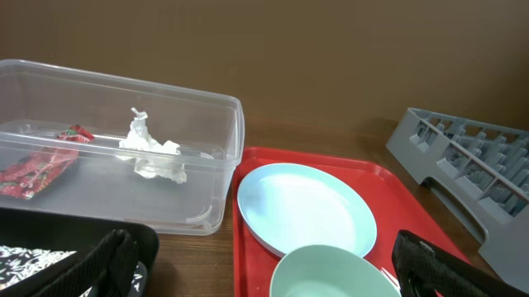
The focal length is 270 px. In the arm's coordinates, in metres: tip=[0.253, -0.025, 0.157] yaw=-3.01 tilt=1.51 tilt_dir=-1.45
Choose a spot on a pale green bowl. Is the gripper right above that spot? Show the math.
Pale green bowl: pixel (320, 271)
Where the gripper would land: below the picture
Error right in the picture ~ 0.091 m
Error up in the picture ~ 0.105 m
Picture right, in the arm's axes = (cos(yaw), sin(yaw)) = (cos(-3.01), sin(-3.01)) = (-0.991, -0.131)
Picture up, in the arm's axes = (-sin(yaw), cos(yaw)) = (0.131, -0.991)
Move = error right * picture right + error up * picture up = 0.091 * (-0.991, -0.131) + 0.105 * (0.131, -0.991) = (-0.076, -0.116) m
Goal = tip + move = (0.253, -0.025) + (-0.076, -0.116) = (0.177, -0.141) m
Distance to move = sqrt((-0.076)**2 + (-0.116)**2) = 0.139 m
Lined up (within 0.02 m)? 0.139 >= 0.02, so no
